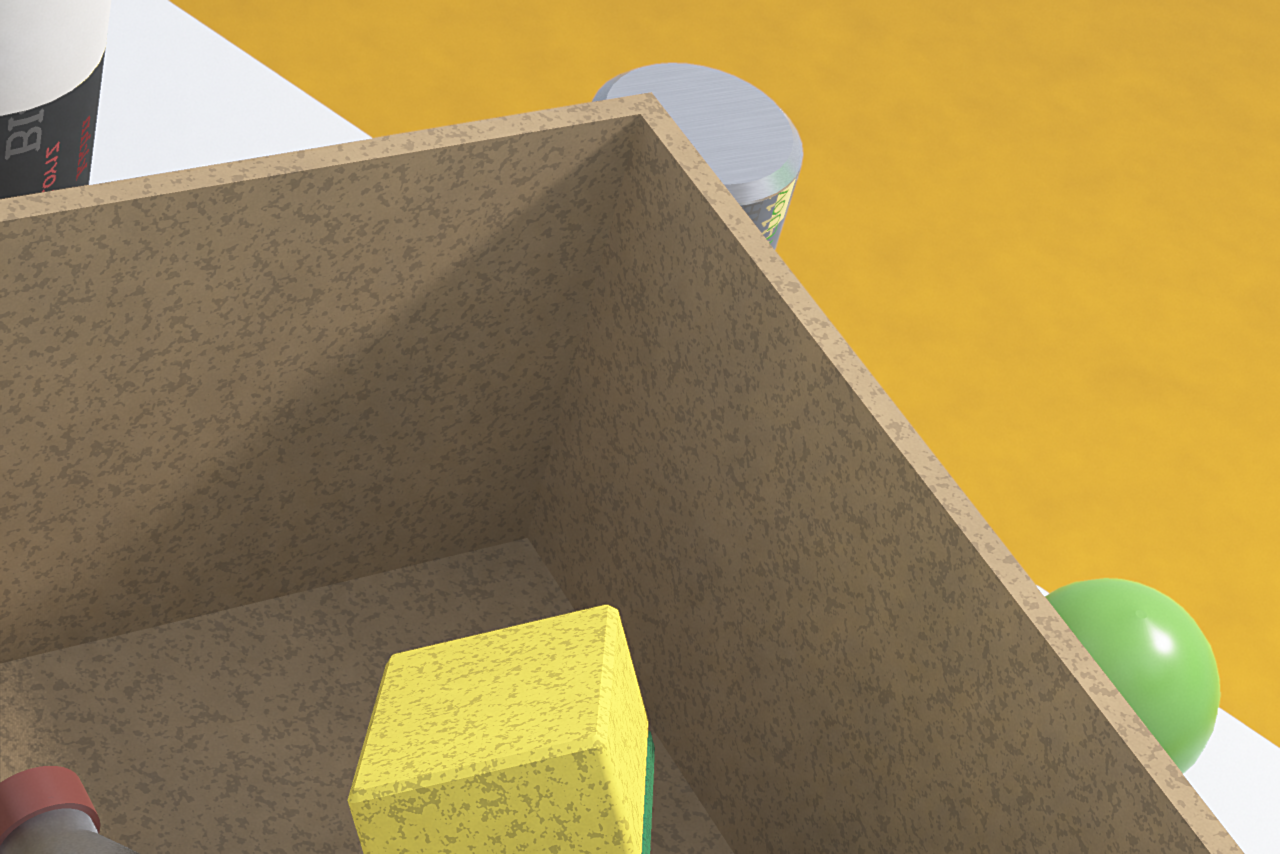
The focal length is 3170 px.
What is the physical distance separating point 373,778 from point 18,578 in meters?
0.205

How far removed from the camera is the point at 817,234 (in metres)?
2.567

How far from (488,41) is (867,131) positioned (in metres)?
0.329

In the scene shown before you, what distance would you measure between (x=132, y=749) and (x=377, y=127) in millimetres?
1697

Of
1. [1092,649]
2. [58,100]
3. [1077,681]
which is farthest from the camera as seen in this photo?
[1092,649]

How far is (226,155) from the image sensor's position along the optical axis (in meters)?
1.087

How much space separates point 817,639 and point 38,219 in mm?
231

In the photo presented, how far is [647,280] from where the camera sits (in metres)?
0.882

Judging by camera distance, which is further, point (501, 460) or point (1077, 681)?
point (501, 460)

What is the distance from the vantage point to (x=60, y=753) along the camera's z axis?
87.8cm

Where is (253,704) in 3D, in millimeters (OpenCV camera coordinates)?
(-111, 79, 905)

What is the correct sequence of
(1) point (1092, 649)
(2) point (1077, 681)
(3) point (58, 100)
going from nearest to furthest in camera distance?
(2) point (1077, 681) < (3) point (58, 100) < (1) point (1092, 649)

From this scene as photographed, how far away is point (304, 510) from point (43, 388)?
11.1cm

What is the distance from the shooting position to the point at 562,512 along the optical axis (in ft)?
3.131

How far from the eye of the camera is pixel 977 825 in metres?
0.791

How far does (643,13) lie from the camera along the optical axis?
8.996ft

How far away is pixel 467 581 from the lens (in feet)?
3.147

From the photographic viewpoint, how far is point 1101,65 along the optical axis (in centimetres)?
283.4

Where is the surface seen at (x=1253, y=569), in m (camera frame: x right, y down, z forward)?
(0.461, 0.107, 2.382)

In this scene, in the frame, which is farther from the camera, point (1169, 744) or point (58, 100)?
point (1169, 744)

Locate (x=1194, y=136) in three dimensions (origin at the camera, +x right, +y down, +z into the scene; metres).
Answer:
(0.487, -0.255, 2.783)

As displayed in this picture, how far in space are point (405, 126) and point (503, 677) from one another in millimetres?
1838

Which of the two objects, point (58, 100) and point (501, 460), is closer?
point (58, 100)
